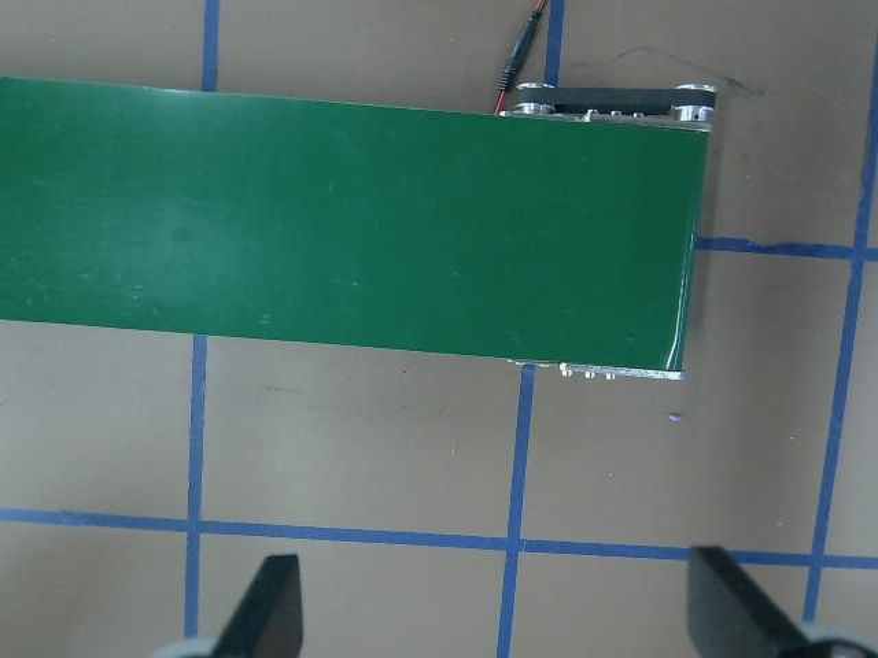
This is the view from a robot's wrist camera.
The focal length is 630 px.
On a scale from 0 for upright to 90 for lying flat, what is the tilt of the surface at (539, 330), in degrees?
86 degrees.

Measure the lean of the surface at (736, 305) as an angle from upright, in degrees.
90 degrees.

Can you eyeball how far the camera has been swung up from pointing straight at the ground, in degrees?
6 degrees.

